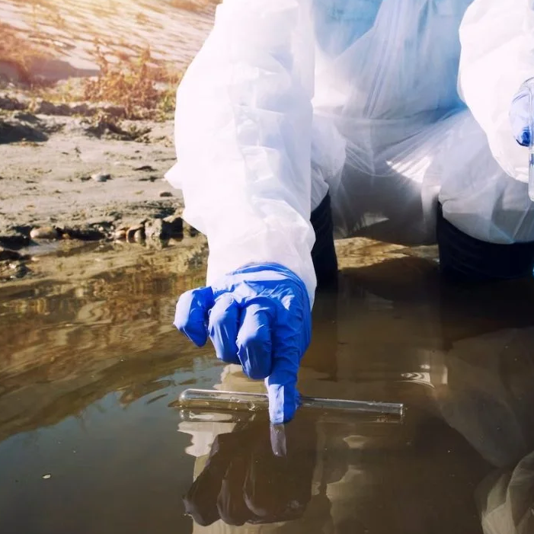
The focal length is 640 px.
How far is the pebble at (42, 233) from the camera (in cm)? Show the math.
Opposite edges: (29, 233), (59, 233)
True size ≈ 13.6 cm
Size in pixels = 59 − 29 = 30 px
Distance = focal length × true size / size in pixels = 640 × 13.6 / 30 = 290.1 cm
